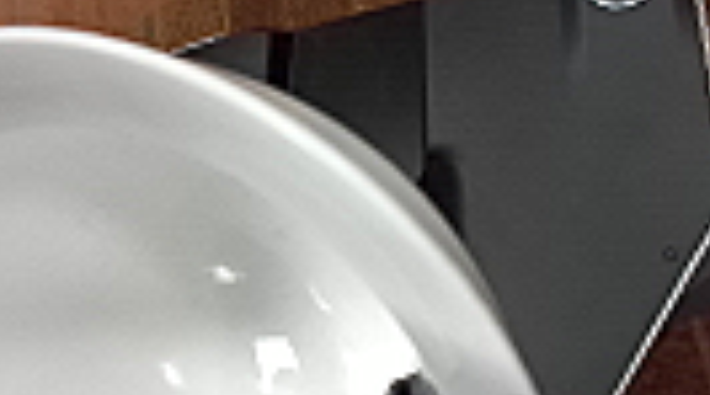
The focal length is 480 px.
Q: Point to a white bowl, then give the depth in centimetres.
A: x=157, y=258, 15.6 cm
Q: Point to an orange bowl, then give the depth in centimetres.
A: not visible
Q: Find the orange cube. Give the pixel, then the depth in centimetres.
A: orange cube not visible
